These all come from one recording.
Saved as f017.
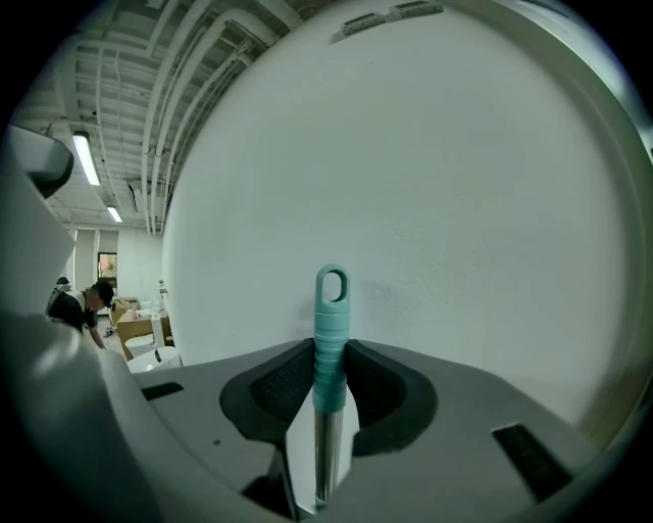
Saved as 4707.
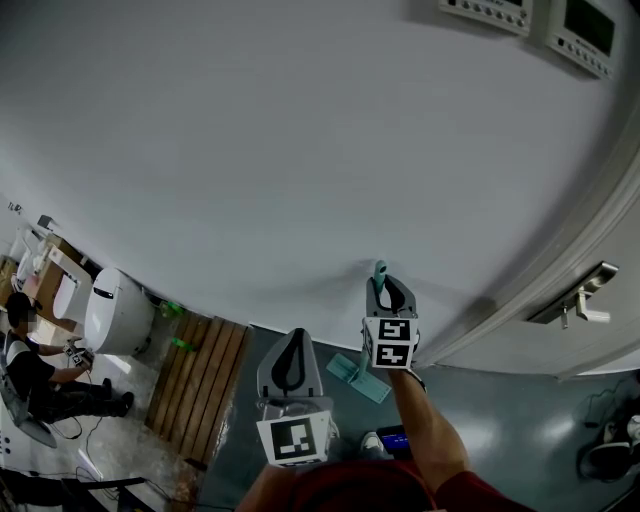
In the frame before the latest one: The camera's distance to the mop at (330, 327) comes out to 9.8cm.
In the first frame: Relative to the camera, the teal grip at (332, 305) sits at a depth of 9.9cm.
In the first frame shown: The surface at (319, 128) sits 13.7cm from the camera.
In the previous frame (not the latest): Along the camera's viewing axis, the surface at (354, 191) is 11.6cm out.
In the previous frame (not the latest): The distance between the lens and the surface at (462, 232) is 7.7cm.
